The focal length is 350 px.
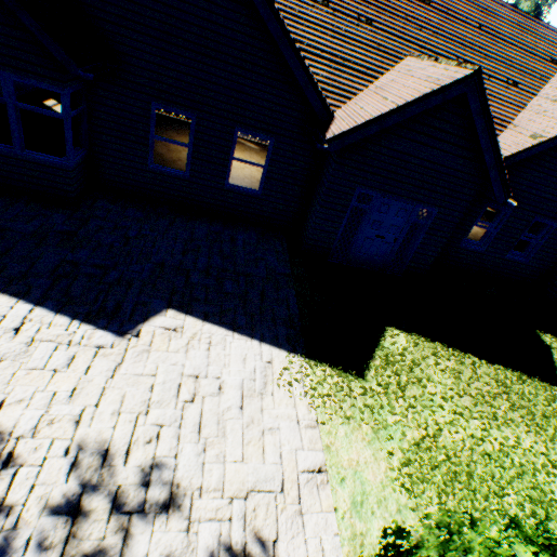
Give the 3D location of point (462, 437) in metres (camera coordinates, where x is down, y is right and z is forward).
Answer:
(2.93, 3.38, 6.00)

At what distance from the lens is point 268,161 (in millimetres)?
9645

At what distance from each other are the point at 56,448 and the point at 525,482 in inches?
283

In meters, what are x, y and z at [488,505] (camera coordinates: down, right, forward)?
(3.53, 3.26, 4.99)

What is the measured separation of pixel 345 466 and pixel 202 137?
8240 millimetres

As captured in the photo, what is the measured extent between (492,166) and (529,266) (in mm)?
6186

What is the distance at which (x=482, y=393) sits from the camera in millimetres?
7069

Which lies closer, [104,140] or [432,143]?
[432,143]

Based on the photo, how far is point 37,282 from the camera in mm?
6482

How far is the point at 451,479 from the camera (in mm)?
5212

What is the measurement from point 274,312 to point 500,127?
30.4 feet

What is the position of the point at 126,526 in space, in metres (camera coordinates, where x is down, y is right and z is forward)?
(2.76, -1.69, 3.80)

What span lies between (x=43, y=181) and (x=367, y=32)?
9.30m

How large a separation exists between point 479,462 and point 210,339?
523 centimetres

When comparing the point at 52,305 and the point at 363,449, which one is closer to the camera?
the point at 363,449

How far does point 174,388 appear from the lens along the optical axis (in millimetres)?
5382

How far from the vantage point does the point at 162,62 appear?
27.3 ft

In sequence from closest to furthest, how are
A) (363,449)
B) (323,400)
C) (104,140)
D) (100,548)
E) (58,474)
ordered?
(100,548)
(58,474)
(363,449)
(323,400)
(104,140)

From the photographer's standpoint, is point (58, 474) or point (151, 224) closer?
point (58, 474)

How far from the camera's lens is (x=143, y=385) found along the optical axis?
5296 millimetres

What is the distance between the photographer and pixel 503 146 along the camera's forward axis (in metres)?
9.91

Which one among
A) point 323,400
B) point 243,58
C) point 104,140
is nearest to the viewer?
point 323,400

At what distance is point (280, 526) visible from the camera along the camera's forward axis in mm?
4143
